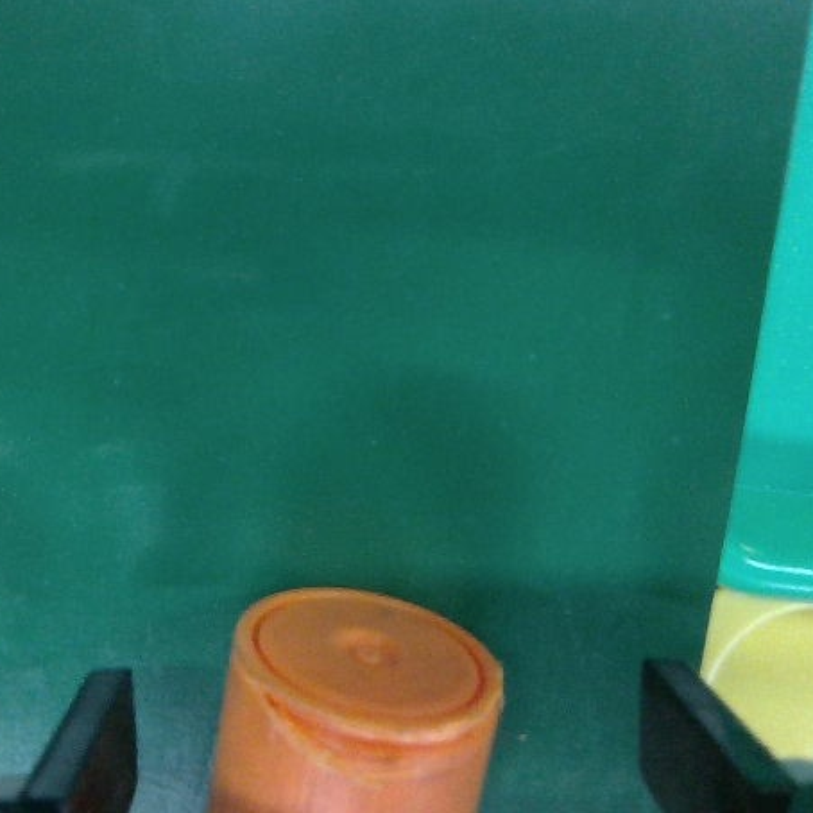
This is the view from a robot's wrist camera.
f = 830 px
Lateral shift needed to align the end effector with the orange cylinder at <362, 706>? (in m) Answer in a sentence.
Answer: It's 0.005 meters left.
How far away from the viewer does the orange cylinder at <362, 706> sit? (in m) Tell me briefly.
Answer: Estimated at 0.131 meters.
